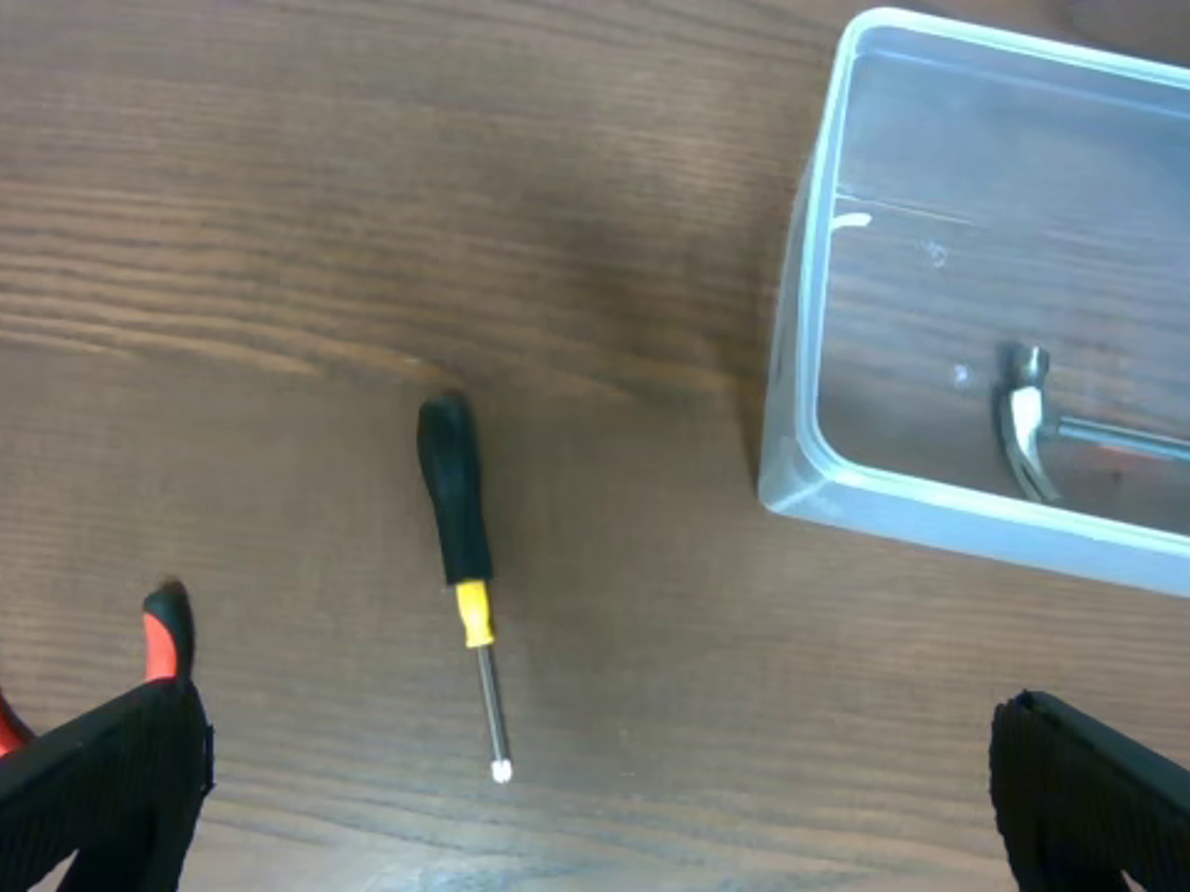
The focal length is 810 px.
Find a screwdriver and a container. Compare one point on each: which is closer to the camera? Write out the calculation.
Screwdriver: at (445, 432), depth ≈ 32.5 cm
Container: at (1097, 206), depth ≈ 36.9 cm
Depths: 32.5 < 36.9
Answer: screwdriver
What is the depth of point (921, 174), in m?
0.365
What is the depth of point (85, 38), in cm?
38.4
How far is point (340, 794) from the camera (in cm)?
29.4
